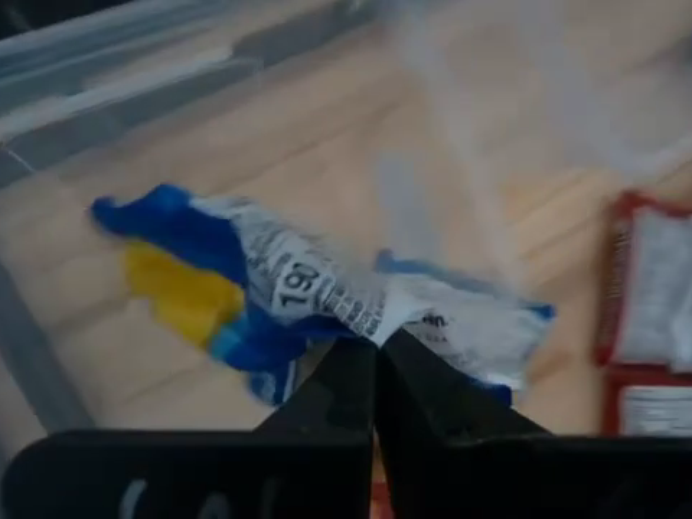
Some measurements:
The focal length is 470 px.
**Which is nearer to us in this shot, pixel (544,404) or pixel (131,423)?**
pixel (131,423)

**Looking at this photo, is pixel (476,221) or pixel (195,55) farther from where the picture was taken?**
pixel (476,221)

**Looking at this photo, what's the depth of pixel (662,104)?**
40.3 centimeters

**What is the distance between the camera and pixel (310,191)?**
32.7 centimeters

